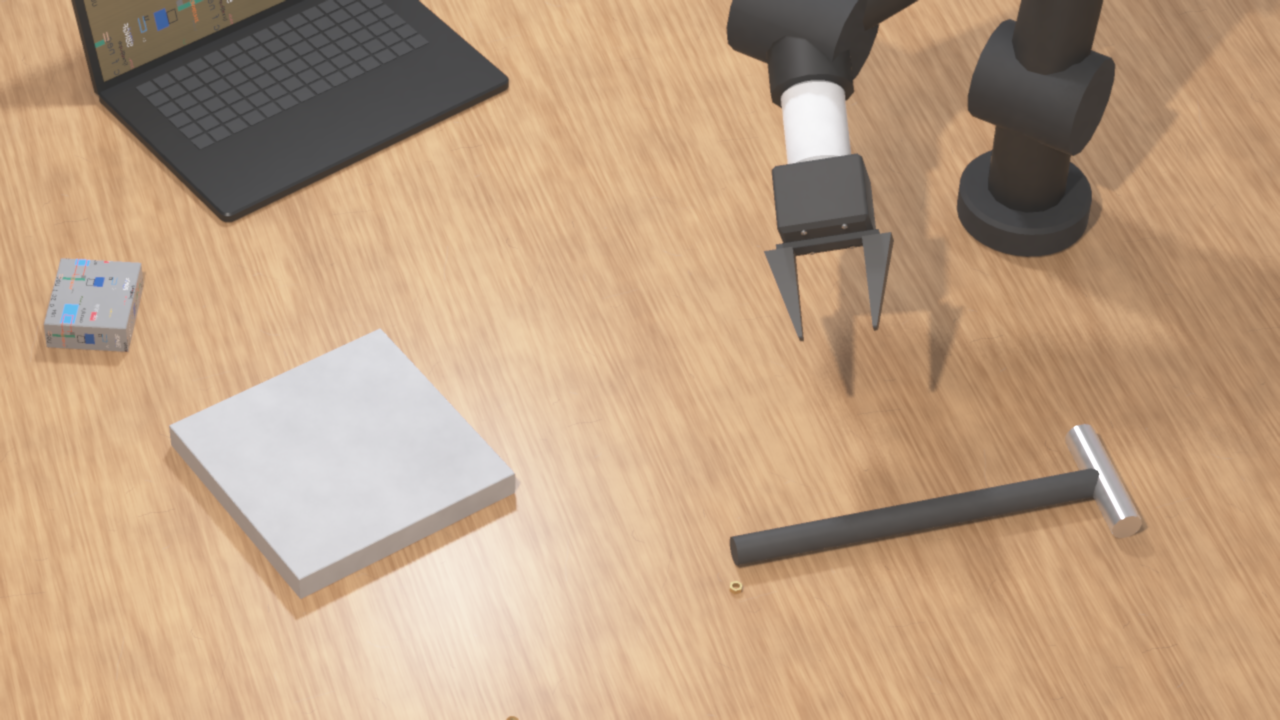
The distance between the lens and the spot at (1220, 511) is 9 ft.
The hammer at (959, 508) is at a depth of 9 ft.
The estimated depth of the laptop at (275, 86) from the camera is 10 ft.
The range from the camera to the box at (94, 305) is 9 ft.
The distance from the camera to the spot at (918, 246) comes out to 10 ft.
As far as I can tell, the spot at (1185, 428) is 9 ft from the camera.
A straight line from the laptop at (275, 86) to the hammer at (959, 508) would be 3 ft long.
